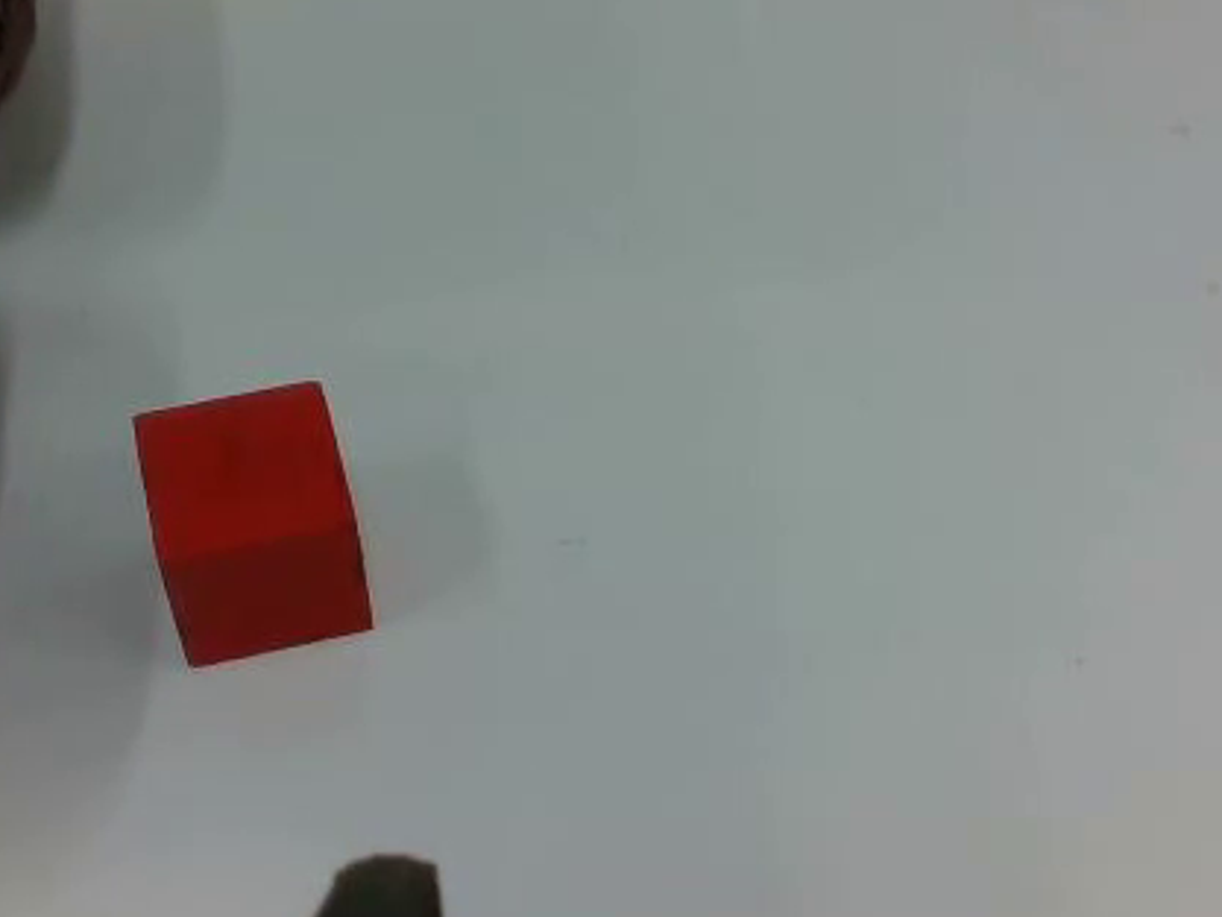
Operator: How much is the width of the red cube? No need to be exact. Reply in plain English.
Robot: The red cube measures 5 cm across.
